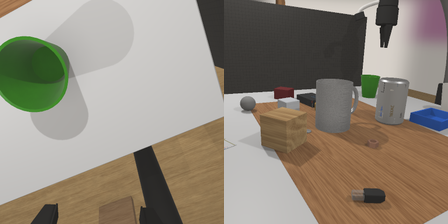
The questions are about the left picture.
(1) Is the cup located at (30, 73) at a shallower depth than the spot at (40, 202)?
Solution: yep
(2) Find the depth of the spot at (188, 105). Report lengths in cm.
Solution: The camera is 30.2cm from the spot at (188, 105).
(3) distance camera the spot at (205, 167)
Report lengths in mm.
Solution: The camera is 1405mm from the spot at (205, 167).
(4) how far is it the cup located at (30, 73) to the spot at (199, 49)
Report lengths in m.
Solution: That's roughly 0.219m.
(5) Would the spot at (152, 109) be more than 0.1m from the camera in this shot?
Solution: yep
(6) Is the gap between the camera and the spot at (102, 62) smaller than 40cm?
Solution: yep
